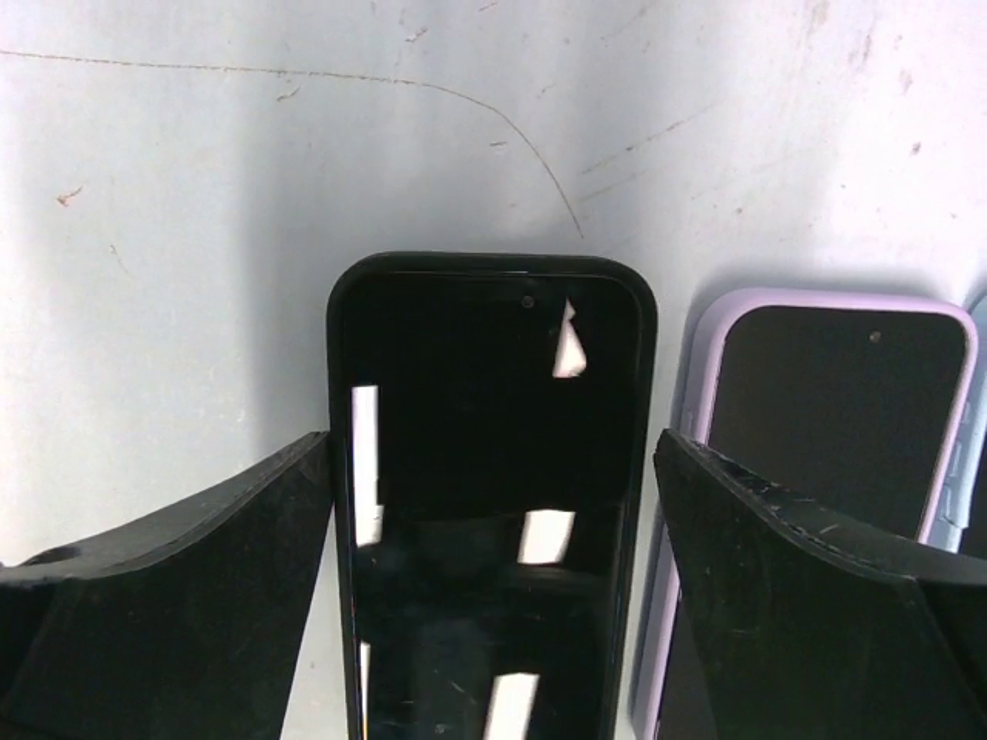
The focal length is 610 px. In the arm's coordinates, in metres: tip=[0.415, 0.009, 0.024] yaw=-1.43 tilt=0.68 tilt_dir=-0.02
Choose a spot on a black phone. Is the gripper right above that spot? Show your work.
Black phone: at (491, 376)
Where the gripper would land: (495, 441)
Gap right in the image ~ -0.001 m
Gap up in the image ~ 0.016 m
Image right, in the arm's axes = (cos(yaw), sin(yaw)) = (cos(-1.43), sin(-1.43)) = (0.140, -0.990)
Image up, in the arm's axes = (-sin(yaw), cos(yaw)) = (0.990, 0.140)
Move = gap right * image right + gap up * image up = -0.001 * (0.140, -0.990) + 0.016 * (0.990, 0.140) = (0.016, 0.003) m
Target = tip + move = (0.415, 0.009) + (0.016, 0.003) = (0.431, 0.012) m
Distance to move = sqrt(0.016**2 + 0.003**2) = 0.016 m
Lined up (within 0.02 m)? 0.016 < 0.02, so yes
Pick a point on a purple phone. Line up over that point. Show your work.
Purple phone: at (830, 392)
Where the gripper would land: (495, 441)
Gap right in the image ~ 0.091 m
Gap up in the image ~ 0.008 m
Image right, in the arm's axes = (cos(yaw), sin(yaw)) = (cos(-1.43), sin(-1.43)) = (0.140, -0.990)
Image up, in the arm's axes = (-sin(yaw), cos(yaw)) = (0.990, 0.140)
Move = gap right * image right + gap up * image up = 0.091 * (0.140, -0.990) + 0.008 * (0.990, 0.140) = (0.021, -0.089) m
Target = tip + move = (0.415, 0.009) + (0.021, -0.089) = (0.436, -0.080) m
Distance to move = sqrt(0.021**2 + (-0.089)**2) = 0.091 m
Already lined up (within 0.02 m)? 0.091 >= 0.02, so no
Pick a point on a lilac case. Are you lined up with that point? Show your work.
Lilac case: at (734, 304)
Where the gripper would land: (495, 441)
Gap right in the image ~ 0.062 m
Gap up in the image ~ 0.033 m
Image right, in the arm's axes = (cos(yaw), sin(yaw)) = (cos(-1.43), sin(-1.43)) = (0.140, -0.990)
Image up, in the arm's axes = (-sin(yaw), cos(yaw)) = (0.990, 0.140)
Move = gap right * image right + gap up * image up = 0.062 * (0.140, -0.990) + 0.033 * (0.990, 0.140) = (0.041, -0.057) m
Target = tip + move = (0.415, 0.009) + (0.041, -0.057) = (0.456, -0.048) m
Distance to move = sqrt(0.041**2 + (-0.057)**2) = 0.070 m
Lined up (within 0.02 m)? 0.070 >= 0.02, so no
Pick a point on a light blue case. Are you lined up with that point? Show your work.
Light blue case: at (950, 523)
Where the gripper would land: (495, 441)
Gap right in the image ~ 0.137 m
Gap up in the image ~ -0.035 m
Image right, in the arm's axes = (cos(yaw), sin(yaw)) = (cos(-1.43), sin(-1.43)) = (0.140, -0.990)
Image up, in the arm's axes = (-sin(yaw), cos(yaw)) = (0.990, 0.140)
Move = gap right * image right + gap up * image up = 0.137 * (0.140, -0.990) + (-0.035) * (0.990, 0.140) = (-0.015, -0.141) m
Target = tip + move = (0.415, 0.009) + (-0.015, -0.141) = (0.400, -0.132) m
Distance to move = sqrt((-0.015)**2 + (-0.141)**2) = 0.142 m
Lined up (within 0.02 m)? 0.142 >= 0.02, so no
